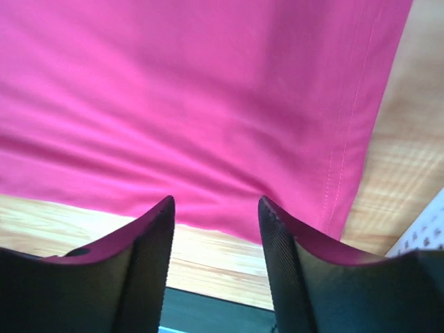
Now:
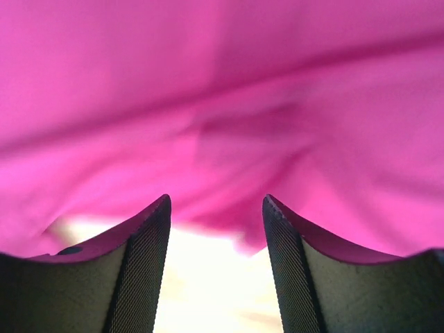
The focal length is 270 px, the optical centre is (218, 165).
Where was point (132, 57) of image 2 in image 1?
out of view
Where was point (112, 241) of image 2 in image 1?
on the gripper
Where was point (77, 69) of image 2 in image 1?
out of view
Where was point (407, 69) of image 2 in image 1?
out of view
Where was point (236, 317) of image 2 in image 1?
hidden
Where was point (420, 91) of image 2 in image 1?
out of view
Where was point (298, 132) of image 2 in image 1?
out of view
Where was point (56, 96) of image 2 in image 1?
out of view
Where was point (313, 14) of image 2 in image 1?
out of view
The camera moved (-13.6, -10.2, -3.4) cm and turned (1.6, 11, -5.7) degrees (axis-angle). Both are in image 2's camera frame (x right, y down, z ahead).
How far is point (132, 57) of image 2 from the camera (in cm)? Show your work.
Match in image 1: out of view, so can't triangulate
Estimated depth: about 14.0 cm
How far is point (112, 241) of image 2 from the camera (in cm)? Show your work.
Match in image 1: it moves with the camera, so can't triangulate
Estimated depth: about 8.5 cm
